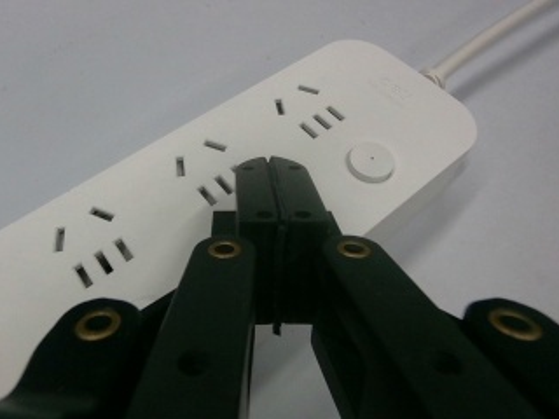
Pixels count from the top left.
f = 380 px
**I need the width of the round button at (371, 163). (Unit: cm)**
Around 1.5 centimeters.

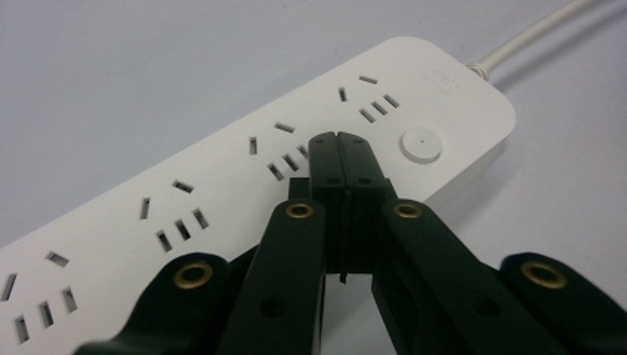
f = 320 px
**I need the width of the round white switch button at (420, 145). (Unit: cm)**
Around 1.5 centimeters.

